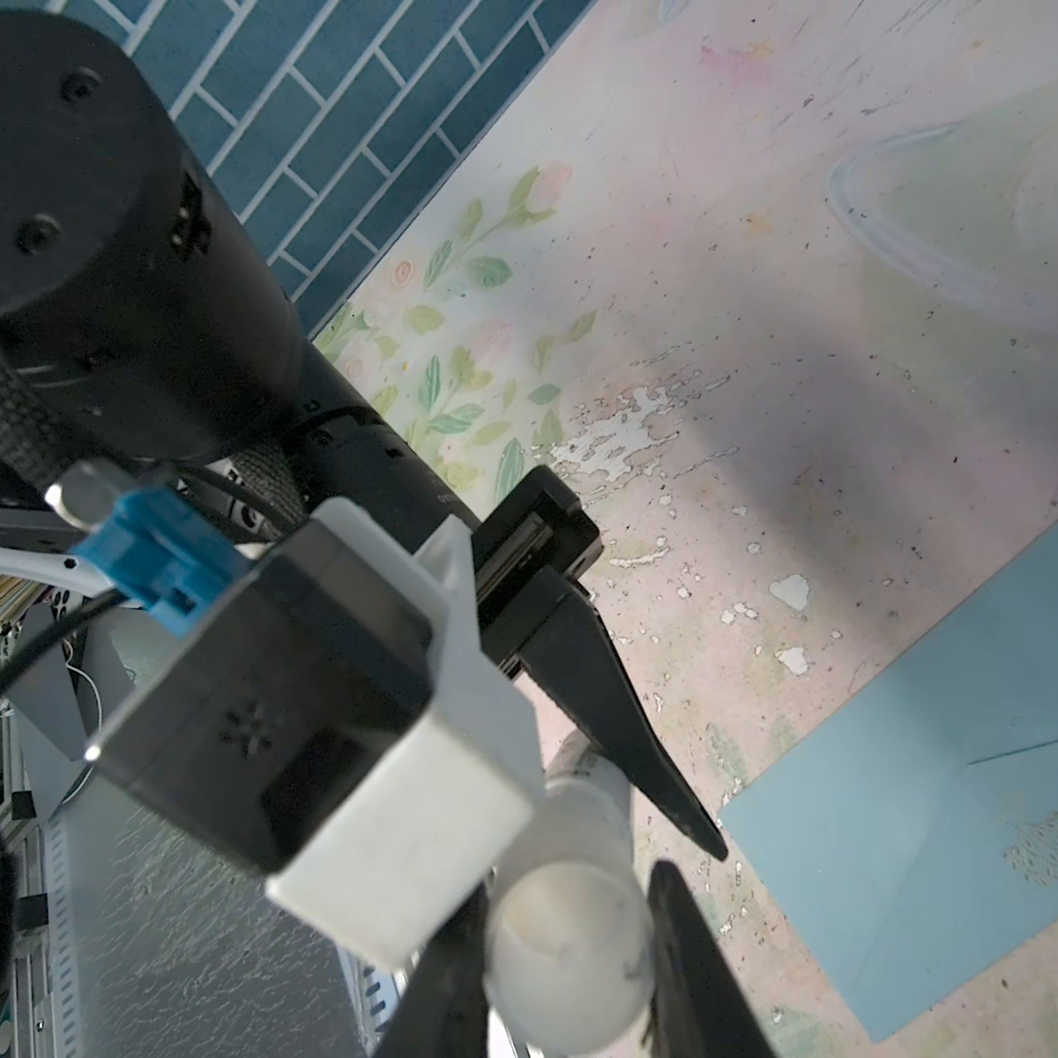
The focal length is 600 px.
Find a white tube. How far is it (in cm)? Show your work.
Position in the image: (564, 953)
Edges: (491, 894), (645, 894)
Span in the image = 645 - 491 = 154 px
Real span ≈ 2.1 cm
Distance = focal length × real span / span in the image = 600 × 2.1 / 154 = 8.2 cm
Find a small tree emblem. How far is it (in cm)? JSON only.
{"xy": [1046, 847], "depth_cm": 26.0}
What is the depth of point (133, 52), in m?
0.449
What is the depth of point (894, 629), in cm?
30.7
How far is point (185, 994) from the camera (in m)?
0.492
